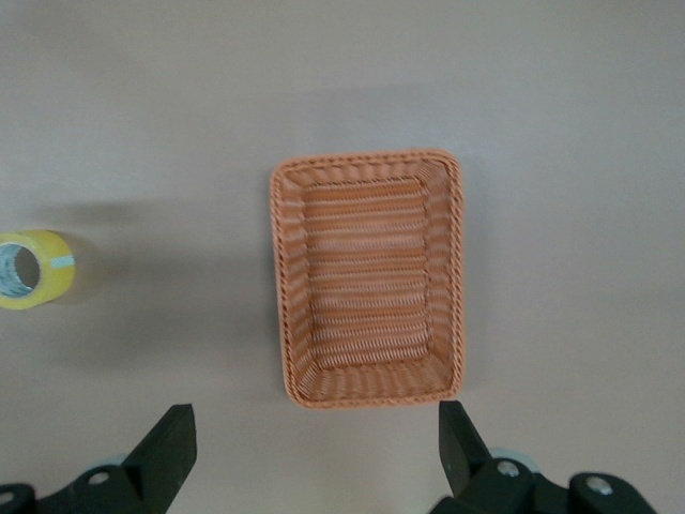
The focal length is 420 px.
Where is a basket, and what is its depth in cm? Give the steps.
Location: (367, 224)
Opposite edges: (363, 153), (380, 404)
Apparent span = sqrt((380 - 363)**2 + (404 - 153)**2) = 252 px
Physical span ~ 33.8 cm
Depth = focal length * physical span / apparent span = 420 * 33.8 / 252 = 56.3 cm
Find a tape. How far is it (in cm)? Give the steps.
Location: (19, 293)
Opposite edges: (37, 230), (37, 304)
Apparent span = 304 - 230 = 74 px
Physical span ~ 10.4 cm
Depth = focal length * physical span / apparent span = 420 * 10.4 / 74 = 59.0 cm
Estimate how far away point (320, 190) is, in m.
0.581
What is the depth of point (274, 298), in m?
0.610
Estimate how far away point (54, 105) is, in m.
0.578
